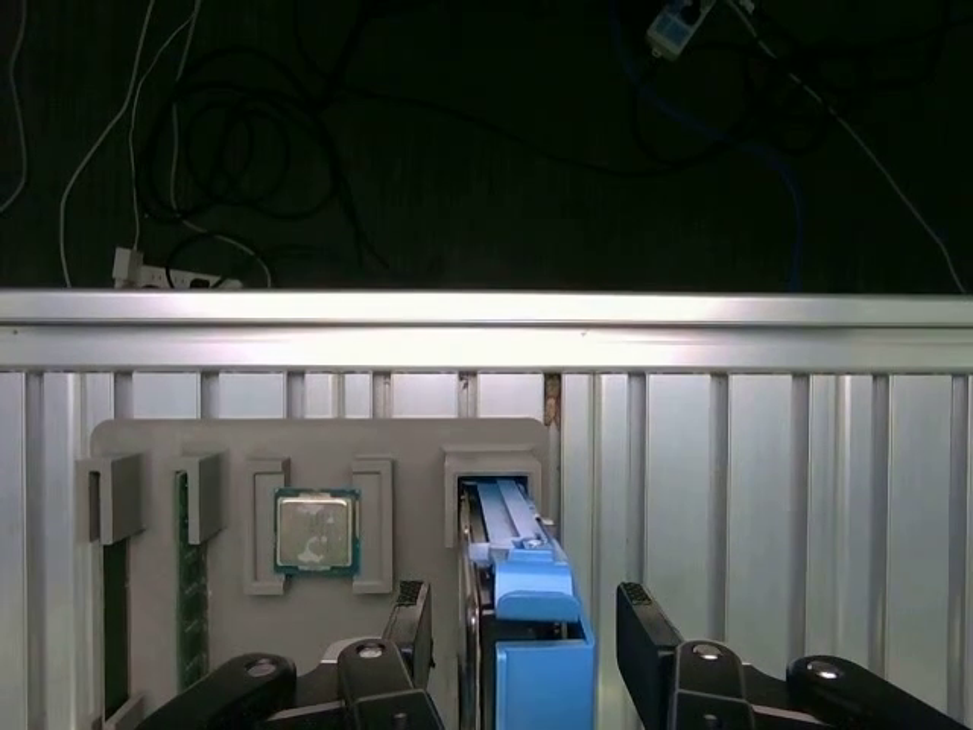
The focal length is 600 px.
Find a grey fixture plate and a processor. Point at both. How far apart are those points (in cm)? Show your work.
Grey fixture plate: at (411, 444), depth ≈ 27.3 cm
Processor: at (315, 531), depth ≈ 25.9 cm
Offset across the image ≈ 5.4 cm
Depth offset = 27.3 - 25.9 = 1.4 cm
Distance = √(offset across the image² + depth offset²) = √(5.4² + 1.4²) = 5.6 cm
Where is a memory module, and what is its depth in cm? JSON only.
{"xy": [189, 586], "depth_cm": 25.1}
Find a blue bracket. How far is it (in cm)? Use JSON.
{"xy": [537, 657], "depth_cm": 12.2}
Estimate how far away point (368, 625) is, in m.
0.271
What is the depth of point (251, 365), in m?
0.277
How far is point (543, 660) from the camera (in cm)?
12.2
